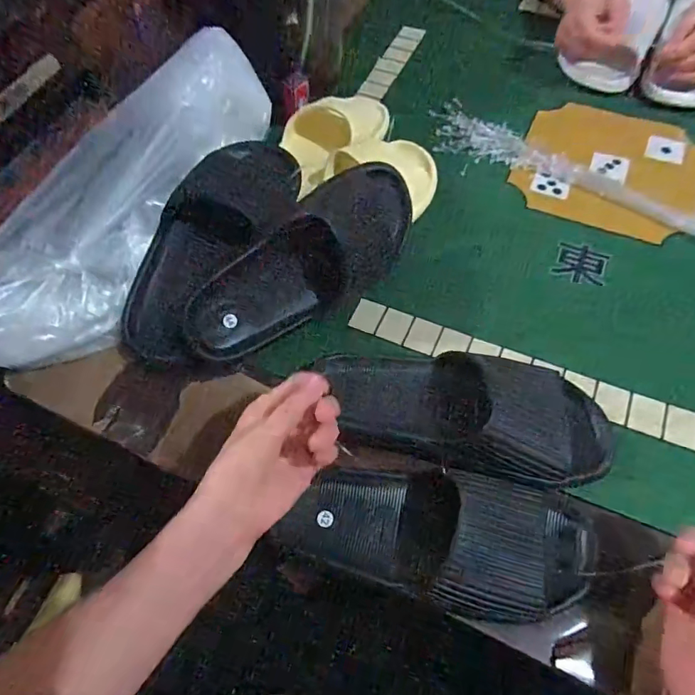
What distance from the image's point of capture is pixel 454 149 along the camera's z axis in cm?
65.8

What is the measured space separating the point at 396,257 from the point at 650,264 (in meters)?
0.288

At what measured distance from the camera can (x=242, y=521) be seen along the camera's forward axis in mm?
318

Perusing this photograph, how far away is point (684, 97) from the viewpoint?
2.299 feet

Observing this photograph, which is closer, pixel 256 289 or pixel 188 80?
pixel 256 289

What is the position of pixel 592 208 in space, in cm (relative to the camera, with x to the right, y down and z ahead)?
(29.5, -16.4, 61.2)

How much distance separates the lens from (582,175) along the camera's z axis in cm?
63.9

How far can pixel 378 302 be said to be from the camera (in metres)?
0.524

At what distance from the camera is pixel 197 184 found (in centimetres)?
50.2

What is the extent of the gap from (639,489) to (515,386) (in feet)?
0.421

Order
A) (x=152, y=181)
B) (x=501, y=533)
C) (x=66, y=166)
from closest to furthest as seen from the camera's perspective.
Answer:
(x=501, y=533) → (x=66, y=166) → (x=152, y=181)

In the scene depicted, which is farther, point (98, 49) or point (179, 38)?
point (179, 38)

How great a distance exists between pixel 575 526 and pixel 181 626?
0.310m

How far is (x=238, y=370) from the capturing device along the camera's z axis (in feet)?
1.575

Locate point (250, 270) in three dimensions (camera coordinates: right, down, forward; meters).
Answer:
(-0.096, -0.073, 0.476)

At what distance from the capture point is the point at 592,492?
0.387 metres

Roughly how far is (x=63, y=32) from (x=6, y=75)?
7.5cm

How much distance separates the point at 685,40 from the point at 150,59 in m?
0.672

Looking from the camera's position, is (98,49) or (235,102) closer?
(98,49)

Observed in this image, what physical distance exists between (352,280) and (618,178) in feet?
1.255

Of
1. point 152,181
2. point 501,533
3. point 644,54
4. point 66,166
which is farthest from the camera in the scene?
point 644,54

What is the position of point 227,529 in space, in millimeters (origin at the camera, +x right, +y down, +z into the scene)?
(-82, 126, 312)

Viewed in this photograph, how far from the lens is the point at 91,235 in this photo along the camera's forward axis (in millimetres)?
483
